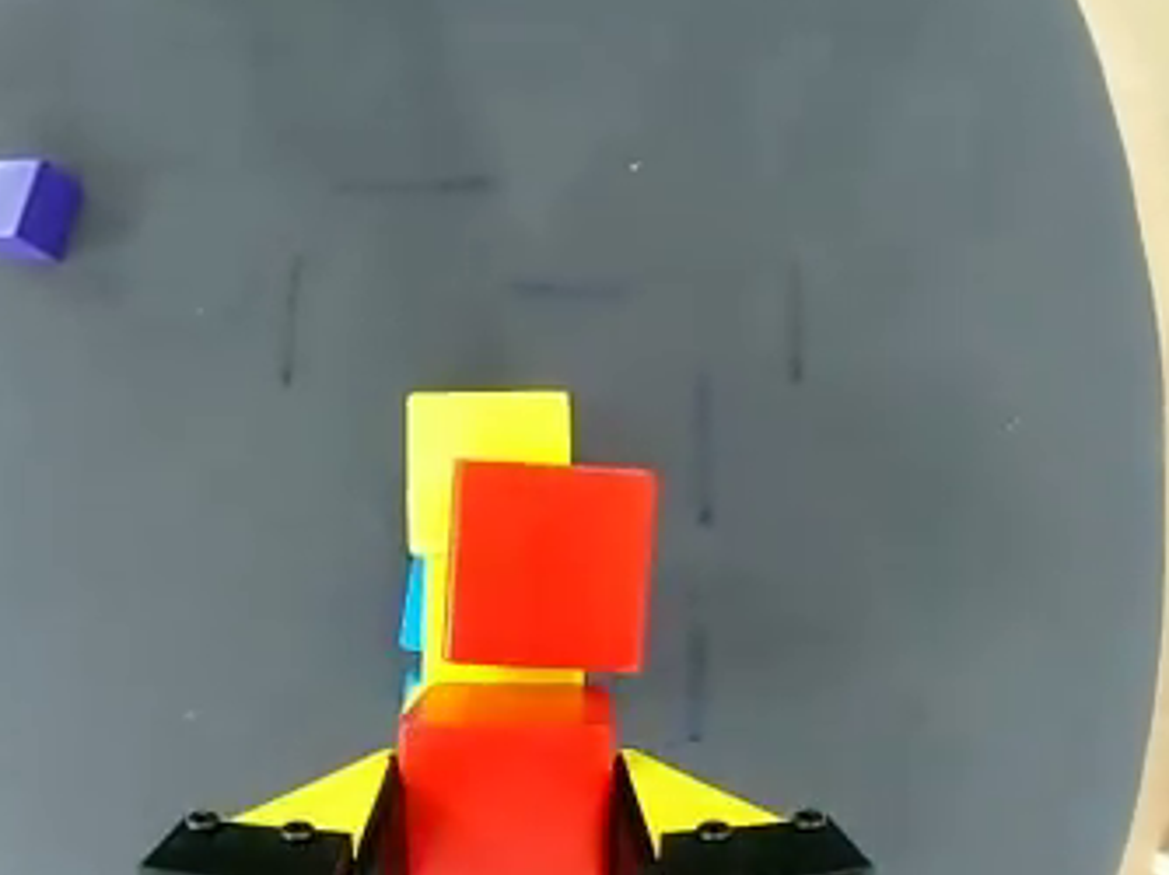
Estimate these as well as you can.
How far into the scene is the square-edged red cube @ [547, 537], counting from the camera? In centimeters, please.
Approximately 10.6 cm.

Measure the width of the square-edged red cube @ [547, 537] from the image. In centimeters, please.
Approximately 2.9 cm.

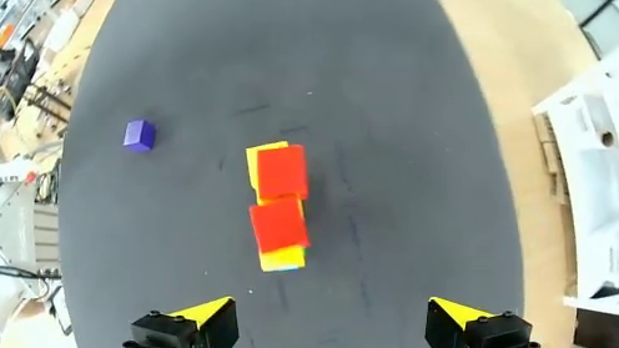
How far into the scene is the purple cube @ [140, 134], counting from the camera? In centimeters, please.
Approximately 23.6 cm.

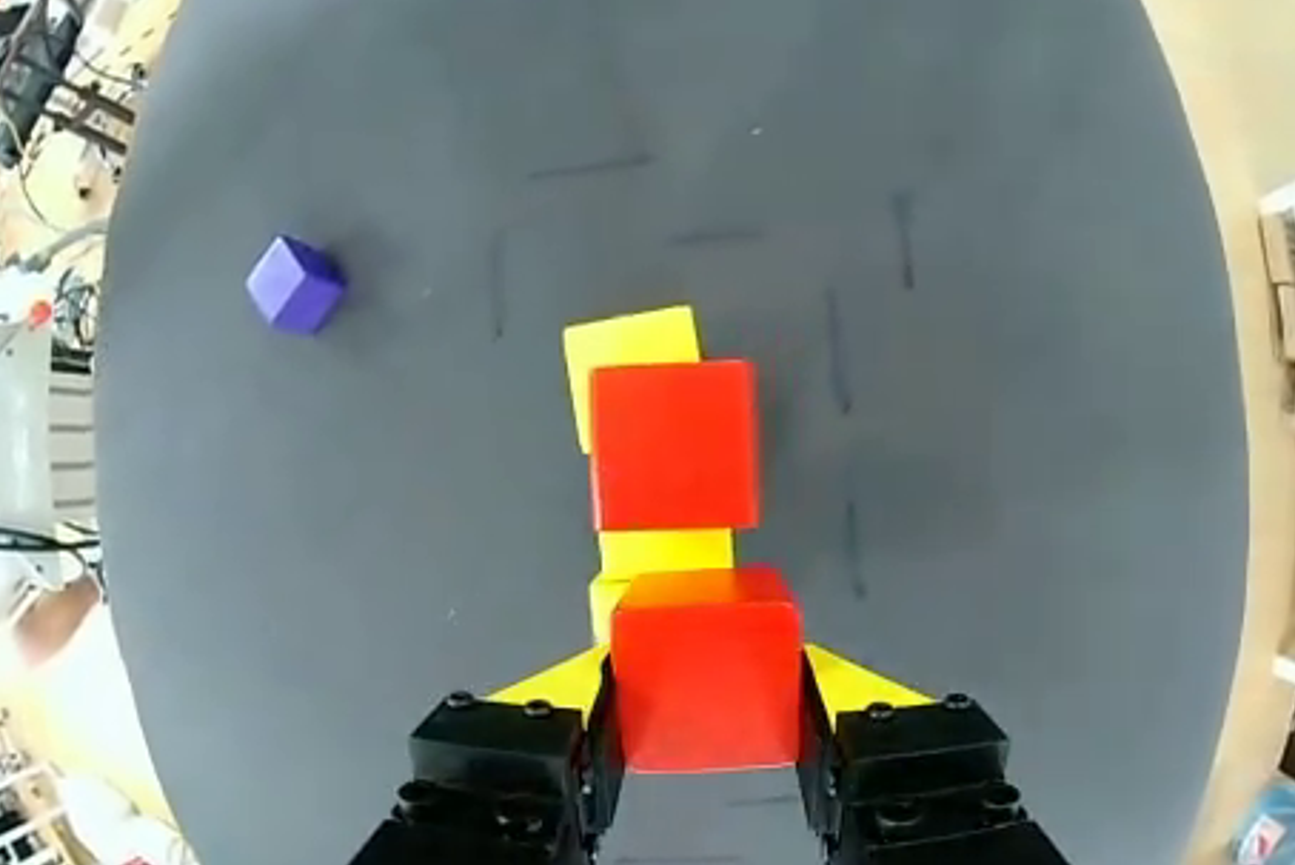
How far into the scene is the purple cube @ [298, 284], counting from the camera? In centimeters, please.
Approximately 19.5 cm.

